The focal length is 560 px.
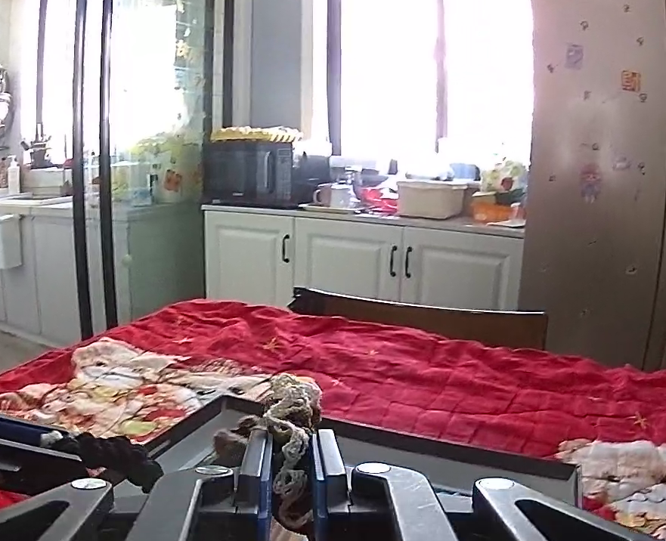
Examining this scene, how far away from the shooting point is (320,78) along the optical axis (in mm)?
2490

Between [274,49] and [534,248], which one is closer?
[534,248]

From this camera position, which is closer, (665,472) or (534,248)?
(665,472)

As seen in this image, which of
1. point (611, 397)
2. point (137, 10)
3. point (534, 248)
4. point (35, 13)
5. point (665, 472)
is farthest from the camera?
point (35, 13)

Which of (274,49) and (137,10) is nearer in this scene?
(137,10)

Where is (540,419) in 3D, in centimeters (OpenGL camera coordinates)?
(21.5, -15.0, -53.9)

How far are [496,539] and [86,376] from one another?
2.053 ft

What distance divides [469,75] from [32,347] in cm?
257.2

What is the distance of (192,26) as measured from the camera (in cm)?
238.1

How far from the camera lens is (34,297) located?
2.715 m

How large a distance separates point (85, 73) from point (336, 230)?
3.668 ft

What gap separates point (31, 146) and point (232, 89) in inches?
73.14

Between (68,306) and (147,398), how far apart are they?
226.4 cm

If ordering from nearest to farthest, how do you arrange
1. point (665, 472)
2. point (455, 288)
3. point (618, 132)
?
1. point (665, 472)
2. point (618, 132)
3. point (455, 288)

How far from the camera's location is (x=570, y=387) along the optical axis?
619 mm

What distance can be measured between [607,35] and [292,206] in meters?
1.347

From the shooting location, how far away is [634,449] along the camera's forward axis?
1.499 feet

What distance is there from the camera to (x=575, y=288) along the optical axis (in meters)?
1.431

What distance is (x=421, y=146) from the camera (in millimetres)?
2401

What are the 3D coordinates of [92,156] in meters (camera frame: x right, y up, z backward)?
(-0.889, 0.440, -1.945)

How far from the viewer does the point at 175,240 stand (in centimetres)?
244.6

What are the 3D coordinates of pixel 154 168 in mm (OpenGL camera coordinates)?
(-759, 448, -2314)

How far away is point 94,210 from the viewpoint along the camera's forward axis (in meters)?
2.016
